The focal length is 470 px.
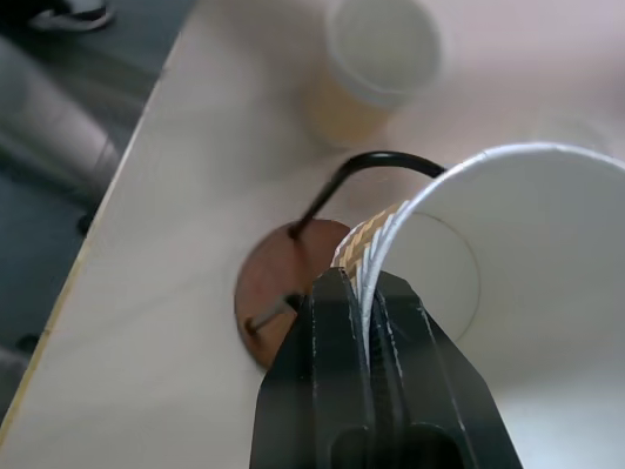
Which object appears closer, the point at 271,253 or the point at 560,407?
the point at 560,407

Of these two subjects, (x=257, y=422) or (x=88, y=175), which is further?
(x=88, y=175)

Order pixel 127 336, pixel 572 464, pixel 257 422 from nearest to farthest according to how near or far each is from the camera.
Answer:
pixel 257 422
pixel 572 464
pixel 127 336

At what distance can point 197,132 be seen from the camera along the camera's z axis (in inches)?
11.84

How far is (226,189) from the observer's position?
0.967 feet

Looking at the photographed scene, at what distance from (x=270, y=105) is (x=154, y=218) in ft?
0.368

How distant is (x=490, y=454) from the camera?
2.27 inches

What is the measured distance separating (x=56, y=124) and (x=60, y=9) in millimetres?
988

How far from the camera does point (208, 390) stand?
26.0 cm

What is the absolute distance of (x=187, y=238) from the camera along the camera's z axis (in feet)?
0.918

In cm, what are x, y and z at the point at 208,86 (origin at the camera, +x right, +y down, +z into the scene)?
(-7.0, -10.0, 31.2)

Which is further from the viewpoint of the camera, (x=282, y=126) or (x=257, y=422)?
(x=282, y=126)

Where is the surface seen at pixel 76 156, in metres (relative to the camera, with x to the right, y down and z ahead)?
(-0.198, -0.065, 0.384)

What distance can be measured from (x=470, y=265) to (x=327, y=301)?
84mm

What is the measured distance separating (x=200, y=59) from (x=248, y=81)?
0.036 meters

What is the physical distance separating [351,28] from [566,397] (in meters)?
0.228

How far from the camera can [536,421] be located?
0.372ft

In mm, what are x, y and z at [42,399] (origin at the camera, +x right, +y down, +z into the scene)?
(-142, 87, 238)

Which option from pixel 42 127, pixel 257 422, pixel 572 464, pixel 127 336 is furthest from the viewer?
pixel 42 127

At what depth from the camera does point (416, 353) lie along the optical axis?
0.066 m

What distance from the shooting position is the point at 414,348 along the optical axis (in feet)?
0.218

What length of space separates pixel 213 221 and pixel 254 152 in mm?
56

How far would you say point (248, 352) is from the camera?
0.271 meters
